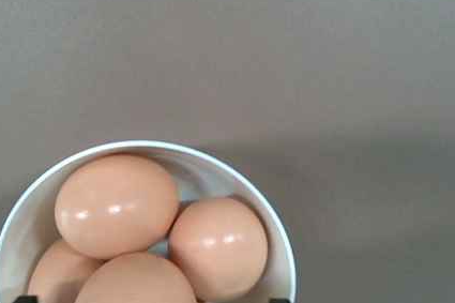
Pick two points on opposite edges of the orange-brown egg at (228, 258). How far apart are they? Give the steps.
Physical size ~ 4.1 cm
Endpoints: (190, 205), (249, 288)
Size in the image = sqrt((249 - 190)**2 + (288 - 205)**2) = 102 px
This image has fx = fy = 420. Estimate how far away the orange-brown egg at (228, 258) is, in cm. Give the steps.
Distance from the camera = focal length * physical size / size in the image = 420 * 4.1 / 102 = 16.9 cm
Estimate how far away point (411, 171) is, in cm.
20.3
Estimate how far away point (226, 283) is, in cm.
16.1
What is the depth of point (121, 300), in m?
0.135
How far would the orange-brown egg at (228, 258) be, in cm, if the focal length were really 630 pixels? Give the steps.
Distance from the camera = focal length * physical size / size in the image = 630 * 4.1 / 102 = 25.3 cm
